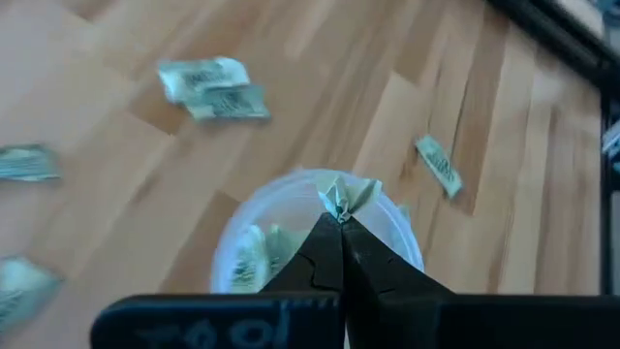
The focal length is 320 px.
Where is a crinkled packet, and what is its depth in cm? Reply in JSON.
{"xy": [195, 77], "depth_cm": 23.8}
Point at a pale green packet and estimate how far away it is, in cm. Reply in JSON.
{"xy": [436, 158], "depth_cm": 30.5}
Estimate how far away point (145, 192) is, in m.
0.206
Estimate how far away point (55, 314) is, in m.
0.172
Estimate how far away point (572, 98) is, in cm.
43.6
